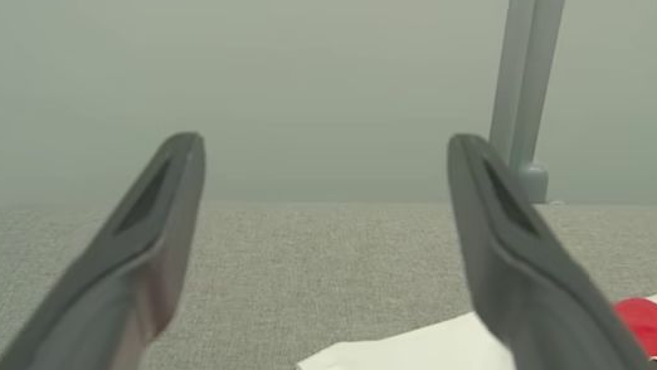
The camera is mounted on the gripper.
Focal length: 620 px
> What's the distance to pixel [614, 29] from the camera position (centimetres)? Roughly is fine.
71
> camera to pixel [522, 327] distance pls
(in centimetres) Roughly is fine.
8
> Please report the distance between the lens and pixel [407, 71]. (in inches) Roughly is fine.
28
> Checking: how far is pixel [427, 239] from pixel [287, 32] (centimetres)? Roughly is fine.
35
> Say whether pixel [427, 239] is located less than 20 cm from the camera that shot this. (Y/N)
N
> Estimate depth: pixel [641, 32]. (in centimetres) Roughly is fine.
71
